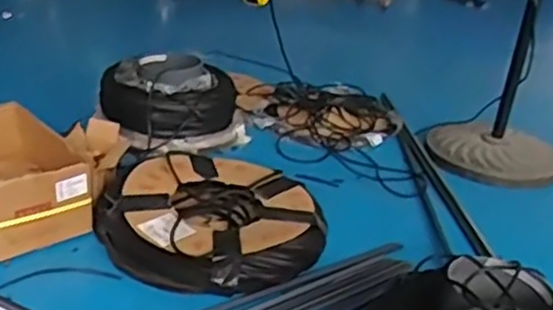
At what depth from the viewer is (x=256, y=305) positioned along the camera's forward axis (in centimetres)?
150.0

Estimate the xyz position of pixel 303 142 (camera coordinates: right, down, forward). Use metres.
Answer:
(0.079, -0.036, 2.207)

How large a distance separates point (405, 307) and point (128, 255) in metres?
0.603

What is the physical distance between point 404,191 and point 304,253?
0.433 meters

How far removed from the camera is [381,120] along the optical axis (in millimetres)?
2340

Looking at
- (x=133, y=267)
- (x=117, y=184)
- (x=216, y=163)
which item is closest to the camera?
(x=133, y=267)

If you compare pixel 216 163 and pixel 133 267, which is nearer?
pixel 133 267

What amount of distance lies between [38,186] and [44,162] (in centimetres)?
27.5

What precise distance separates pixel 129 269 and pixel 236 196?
37.3cm

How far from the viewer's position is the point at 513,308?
123.7cm

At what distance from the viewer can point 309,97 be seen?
2414 mm

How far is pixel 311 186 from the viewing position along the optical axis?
199.3 centimetres

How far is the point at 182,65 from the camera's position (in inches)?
83.54

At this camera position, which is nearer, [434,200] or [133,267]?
[133,267]

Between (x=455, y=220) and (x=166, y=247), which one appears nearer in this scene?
(x=166, y=247)

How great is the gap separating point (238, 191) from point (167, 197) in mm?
208

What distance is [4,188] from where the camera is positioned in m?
1.449

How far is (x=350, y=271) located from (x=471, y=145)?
27.57 inches

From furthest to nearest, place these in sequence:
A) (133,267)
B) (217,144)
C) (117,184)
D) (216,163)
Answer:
(217,144), (216,163), (117,184), (133,267)

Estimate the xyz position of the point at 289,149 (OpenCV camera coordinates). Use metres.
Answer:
(0.035, -0.014, 2.153)

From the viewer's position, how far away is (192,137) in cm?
208.5

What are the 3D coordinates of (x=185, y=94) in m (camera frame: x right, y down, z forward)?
(-0.261, -0.171, 2.072)

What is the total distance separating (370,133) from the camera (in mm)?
2258
